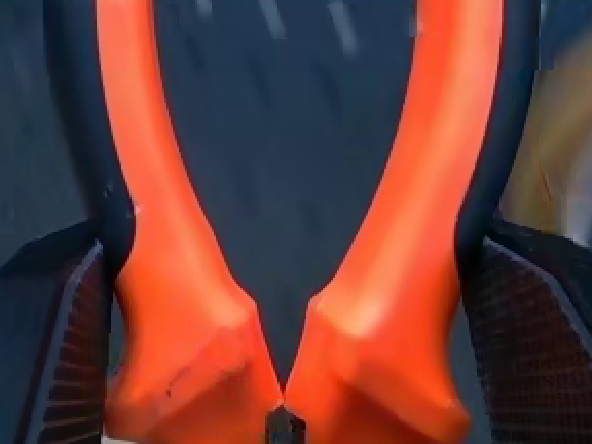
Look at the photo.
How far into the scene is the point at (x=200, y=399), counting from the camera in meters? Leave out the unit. 0.087
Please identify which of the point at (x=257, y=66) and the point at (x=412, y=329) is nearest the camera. point at (x=412, y=329)
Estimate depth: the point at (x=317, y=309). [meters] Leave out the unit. 0.094
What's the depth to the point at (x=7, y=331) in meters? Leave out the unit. 0.073
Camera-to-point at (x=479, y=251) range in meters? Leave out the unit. 0.094
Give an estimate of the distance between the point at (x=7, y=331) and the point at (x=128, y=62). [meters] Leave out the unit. 0.032
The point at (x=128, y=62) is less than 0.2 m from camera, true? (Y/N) Y
